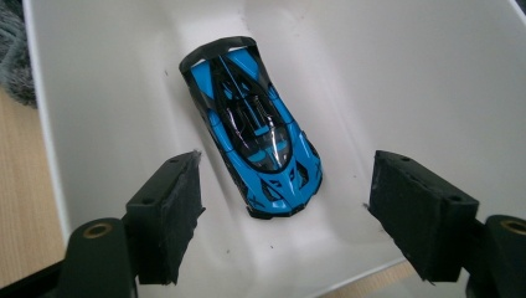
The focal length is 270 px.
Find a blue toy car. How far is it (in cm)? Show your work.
Location: (271, 158)
Edges: (213, 41), (297, 211)
Apparent span = sqrt((297 - 213)**2 + (211 - 41)**2) = 190 px
Physical span ~ 15.1 cm
Distance = focal length * physical span / apparent span = 270 * 15.1 / 190 = 21.5 cm
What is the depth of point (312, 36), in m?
0.268
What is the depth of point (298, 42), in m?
0.271
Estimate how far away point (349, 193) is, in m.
0.235
